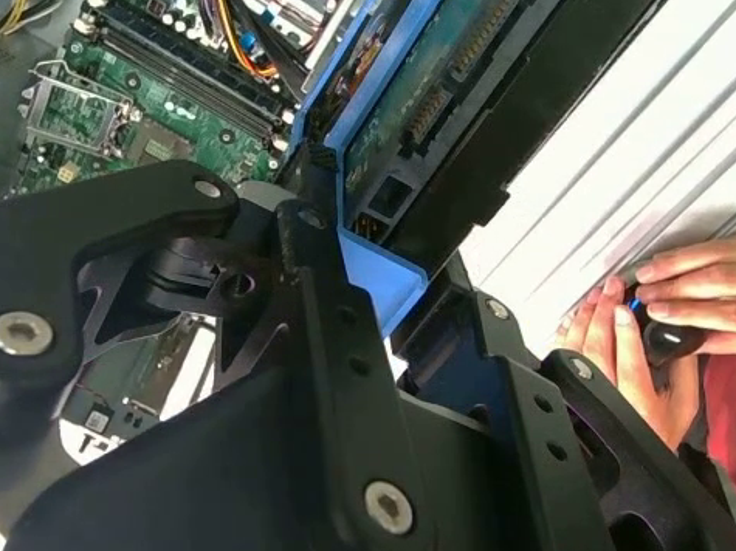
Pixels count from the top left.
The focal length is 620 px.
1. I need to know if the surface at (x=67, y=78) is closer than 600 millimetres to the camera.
yes
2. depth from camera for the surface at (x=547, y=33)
about 4.0 inches
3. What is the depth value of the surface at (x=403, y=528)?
about 2.5 inches
